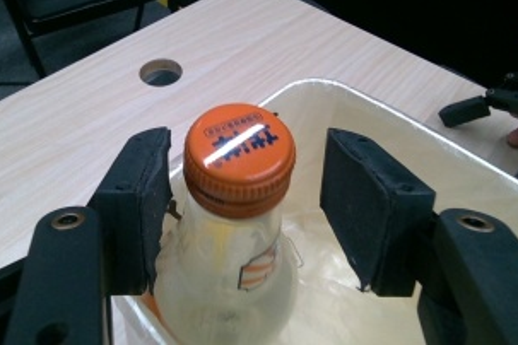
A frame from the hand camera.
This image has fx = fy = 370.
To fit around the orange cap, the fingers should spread 27 mm.
